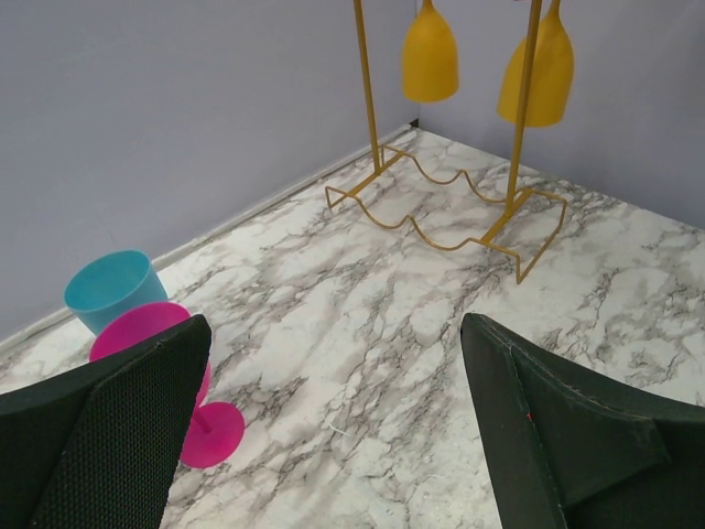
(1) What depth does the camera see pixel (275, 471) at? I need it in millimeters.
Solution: Looks like 427 millimeters.
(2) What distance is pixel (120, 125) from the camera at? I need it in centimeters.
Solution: Around 58.1 centimeters.
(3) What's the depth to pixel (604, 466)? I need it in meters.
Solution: I'd estimate 0.067 meters.
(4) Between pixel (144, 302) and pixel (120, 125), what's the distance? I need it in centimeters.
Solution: 31.0 centimeters
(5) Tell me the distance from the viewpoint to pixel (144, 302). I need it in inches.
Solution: Depth: 16.1 inches.
